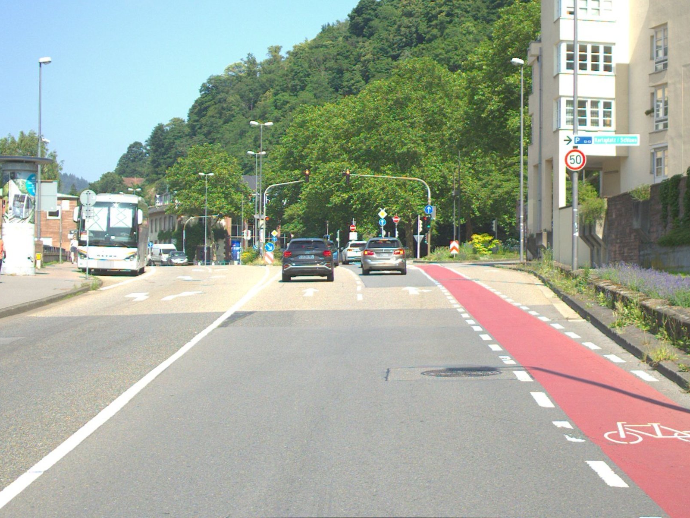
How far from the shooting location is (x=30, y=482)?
9.15m

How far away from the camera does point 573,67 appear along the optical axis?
7173 centimetres

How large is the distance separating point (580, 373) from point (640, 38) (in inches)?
2310

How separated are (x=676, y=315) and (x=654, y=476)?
9.19m

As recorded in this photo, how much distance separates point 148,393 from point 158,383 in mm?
1066

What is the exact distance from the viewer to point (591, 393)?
13.8m

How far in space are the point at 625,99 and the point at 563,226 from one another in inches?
280

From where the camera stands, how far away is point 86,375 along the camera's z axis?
16331 millimetres

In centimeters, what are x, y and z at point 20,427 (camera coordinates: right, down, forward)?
(-260, 134, 1193)

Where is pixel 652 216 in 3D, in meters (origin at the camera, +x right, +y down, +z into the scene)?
(11.29, -1.55, 54.15)

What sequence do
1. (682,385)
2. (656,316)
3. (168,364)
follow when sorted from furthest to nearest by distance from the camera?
(656,316), (168,364), (682,385)

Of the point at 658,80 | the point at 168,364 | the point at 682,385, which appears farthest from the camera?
the point at 658,80

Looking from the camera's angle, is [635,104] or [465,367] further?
[635,104]

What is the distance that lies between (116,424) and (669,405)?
4.77m

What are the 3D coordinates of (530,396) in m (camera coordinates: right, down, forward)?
(1.70, 1.25, 13.50)

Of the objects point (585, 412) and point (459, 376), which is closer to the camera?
point (585, 412)

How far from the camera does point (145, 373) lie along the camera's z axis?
16.3 metres

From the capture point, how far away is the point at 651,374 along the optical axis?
15.3 metres

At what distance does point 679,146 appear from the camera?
218ft

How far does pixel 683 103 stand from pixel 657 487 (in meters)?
59.0

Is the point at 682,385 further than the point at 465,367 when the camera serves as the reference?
No

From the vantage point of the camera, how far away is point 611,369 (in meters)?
15.9

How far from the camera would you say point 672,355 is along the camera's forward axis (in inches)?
614
